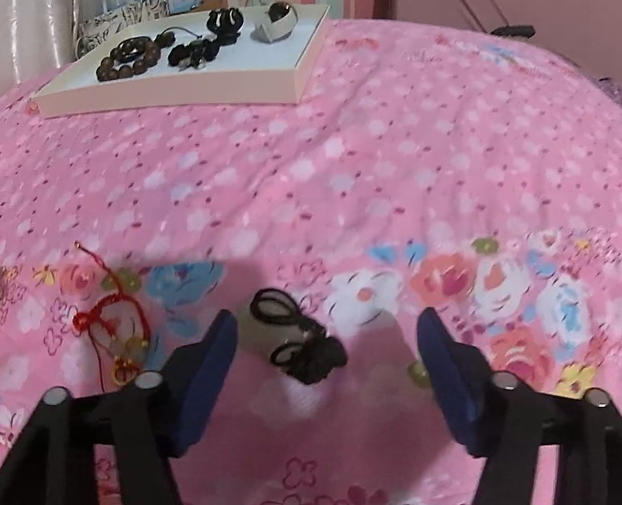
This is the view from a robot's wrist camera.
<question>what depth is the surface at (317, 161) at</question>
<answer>Roughly 21 cm.</answer>
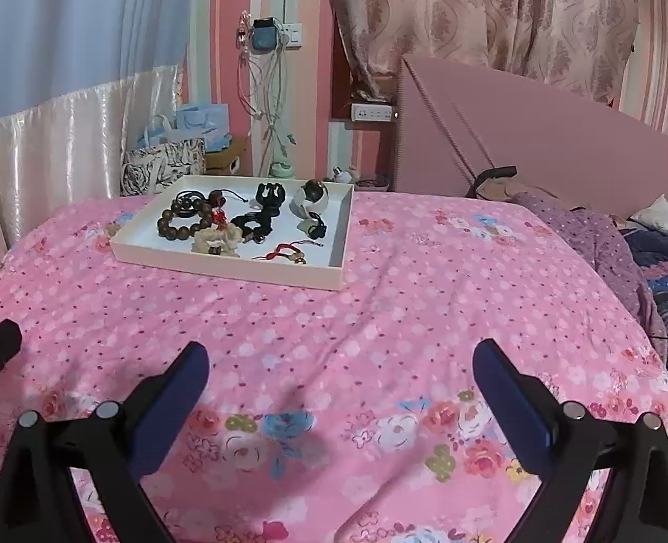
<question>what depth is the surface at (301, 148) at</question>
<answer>Roughly 115 cm.</answer>
